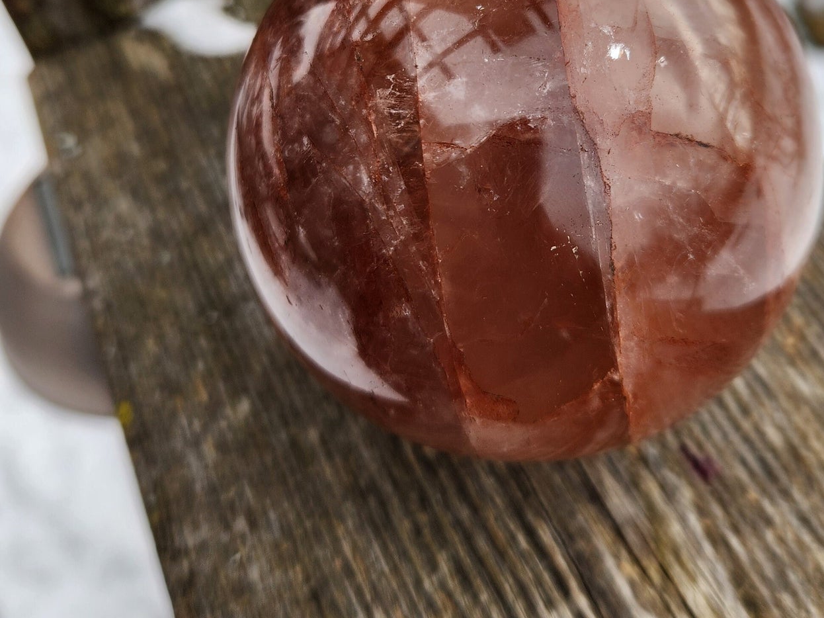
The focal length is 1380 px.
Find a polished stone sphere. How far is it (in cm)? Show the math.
Pixel: (524, 163)
Opposite edges: (254, 50), (794, 274)
Apparent size = √((794 − 254)² + (274 − 50)²) = 585 px
Real size ≈ 7.4 cm
Depth = focal length × real size ÷ apparent size = 1380 × 7.4 ÷ 585 = 17.5 cm
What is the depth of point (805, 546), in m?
0.202
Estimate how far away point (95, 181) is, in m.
0.241
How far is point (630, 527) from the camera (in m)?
0.205
